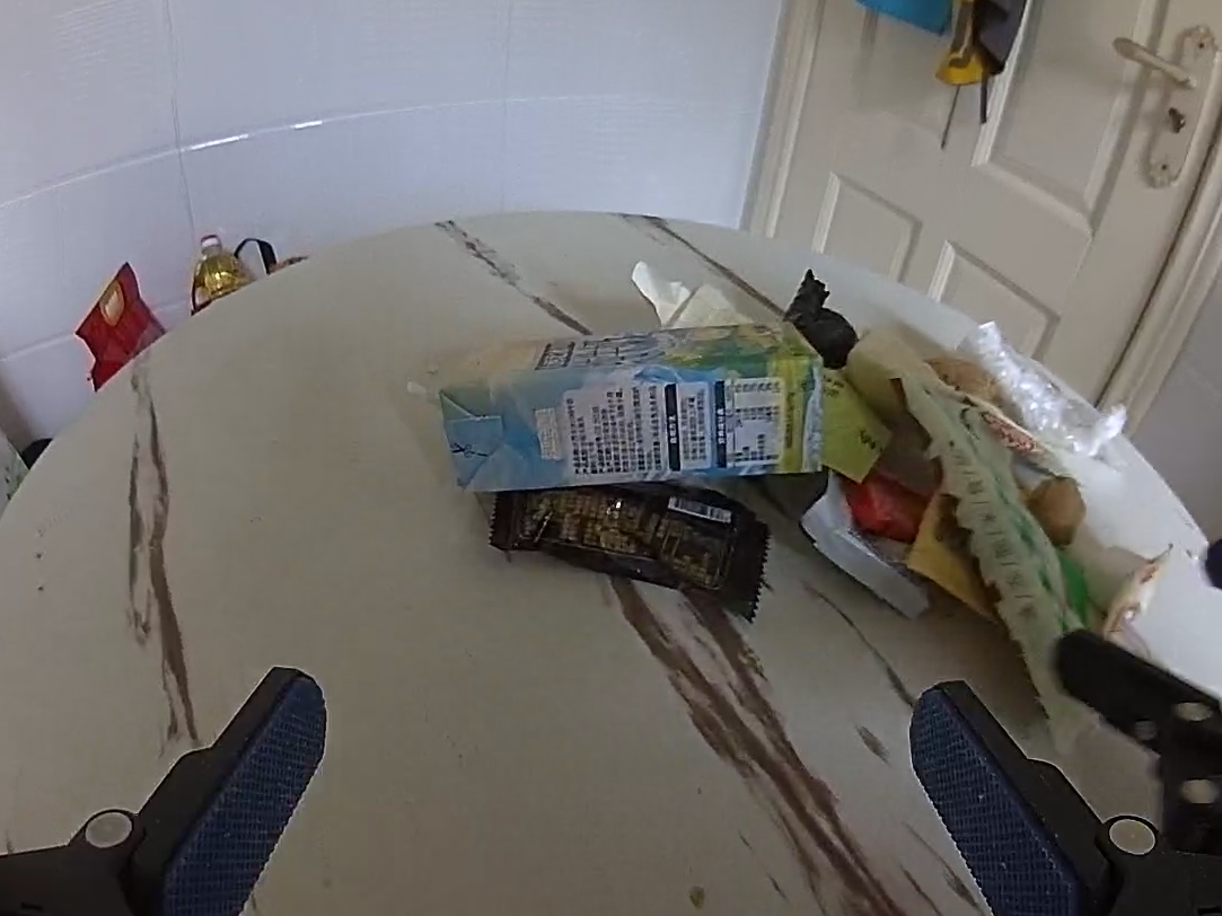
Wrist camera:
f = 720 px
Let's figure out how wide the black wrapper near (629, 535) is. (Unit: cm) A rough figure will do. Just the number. 4
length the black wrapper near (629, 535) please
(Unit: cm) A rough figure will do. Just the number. 11
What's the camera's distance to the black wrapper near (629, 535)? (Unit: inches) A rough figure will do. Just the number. 11
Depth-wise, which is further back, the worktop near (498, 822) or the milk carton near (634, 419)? milk carton
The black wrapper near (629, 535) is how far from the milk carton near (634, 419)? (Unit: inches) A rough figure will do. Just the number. 2
